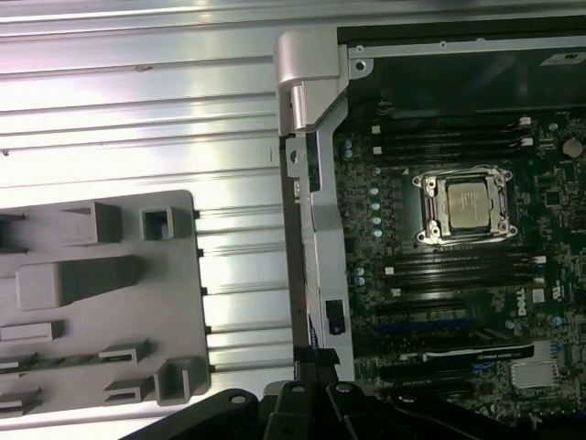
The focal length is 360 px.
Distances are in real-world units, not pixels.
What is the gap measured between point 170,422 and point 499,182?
367 mm

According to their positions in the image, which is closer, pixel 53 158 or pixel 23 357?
pixel 23 357

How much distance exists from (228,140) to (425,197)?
208mm

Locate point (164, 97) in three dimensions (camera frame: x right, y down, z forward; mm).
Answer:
(-133, -134, 379)

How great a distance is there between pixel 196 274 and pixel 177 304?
3.6 centimetres

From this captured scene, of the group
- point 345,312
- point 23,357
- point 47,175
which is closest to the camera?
point 345,312

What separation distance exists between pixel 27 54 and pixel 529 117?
515 millimetres

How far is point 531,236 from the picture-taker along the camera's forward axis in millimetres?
362

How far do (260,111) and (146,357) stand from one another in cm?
27.7

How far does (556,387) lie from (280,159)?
0.355 metres

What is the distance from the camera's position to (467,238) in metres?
0.357

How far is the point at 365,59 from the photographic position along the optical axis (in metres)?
0.214

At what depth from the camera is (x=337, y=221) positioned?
0.692 ft

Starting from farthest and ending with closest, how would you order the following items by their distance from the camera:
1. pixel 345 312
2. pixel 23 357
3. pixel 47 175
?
pixel 47 175
pixel 23 357
pixel 345 312

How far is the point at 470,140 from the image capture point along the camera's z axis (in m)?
0.362

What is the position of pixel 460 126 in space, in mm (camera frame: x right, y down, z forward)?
(169, -100, 362)

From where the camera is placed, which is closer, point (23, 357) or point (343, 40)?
point (343, 40)

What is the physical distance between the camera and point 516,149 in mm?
358

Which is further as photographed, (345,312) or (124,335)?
(124,335)

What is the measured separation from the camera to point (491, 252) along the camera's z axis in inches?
14.10

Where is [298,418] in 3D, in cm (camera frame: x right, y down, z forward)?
(0.2, 5.1, 9.5)

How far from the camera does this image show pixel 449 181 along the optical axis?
357 mm

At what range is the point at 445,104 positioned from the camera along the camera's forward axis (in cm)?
34.1
